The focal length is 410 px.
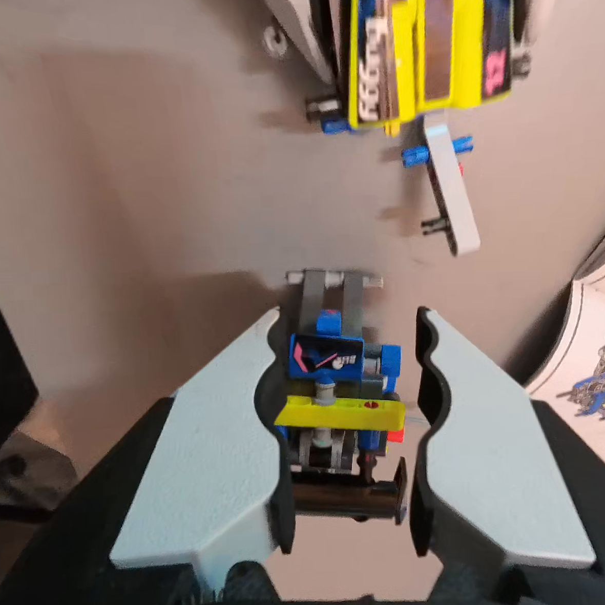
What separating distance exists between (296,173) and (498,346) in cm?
12.5

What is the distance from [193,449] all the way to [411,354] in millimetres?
140

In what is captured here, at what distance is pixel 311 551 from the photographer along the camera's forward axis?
281 mm

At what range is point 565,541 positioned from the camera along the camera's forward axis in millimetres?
55

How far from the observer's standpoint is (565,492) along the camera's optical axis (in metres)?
0.06

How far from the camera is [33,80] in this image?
152mm

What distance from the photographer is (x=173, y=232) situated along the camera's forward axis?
0.17 m

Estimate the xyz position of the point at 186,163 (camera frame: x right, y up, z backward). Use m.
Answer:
(-0.040, 0.049, -0.162)

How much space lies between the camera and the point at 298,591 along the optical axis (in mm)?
309

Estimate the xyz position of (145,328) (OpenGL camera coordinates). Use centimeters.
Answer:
(-6.8, -1.3, -19.5)

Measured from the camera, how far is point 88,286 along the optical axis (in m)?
0.19

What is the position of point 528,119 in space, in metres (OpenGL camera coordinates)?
(0.083, 0.065, -0.148)

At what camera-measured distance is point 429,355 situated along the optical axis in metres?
0.10

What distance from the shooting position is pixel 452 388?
0.09 m
